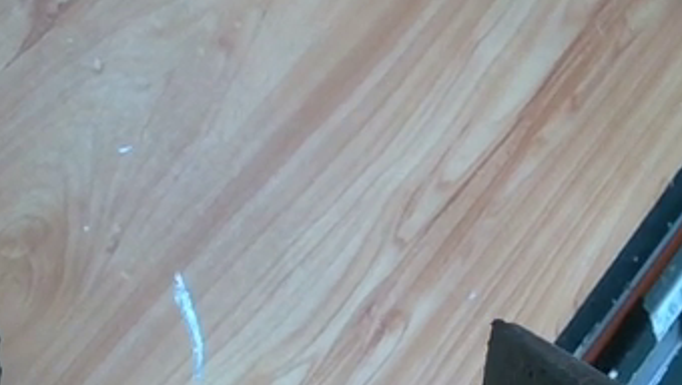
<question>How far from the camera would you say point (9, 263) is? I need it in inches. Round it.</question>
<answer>9 inches</answer>
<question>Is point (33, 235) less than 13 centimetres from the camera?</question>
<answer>no</answer>
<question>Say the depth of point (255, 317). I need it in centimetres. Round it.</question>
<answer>26 centimetres</answer>
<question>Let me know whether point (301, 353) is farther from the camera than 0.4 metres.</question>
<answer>no</answer>
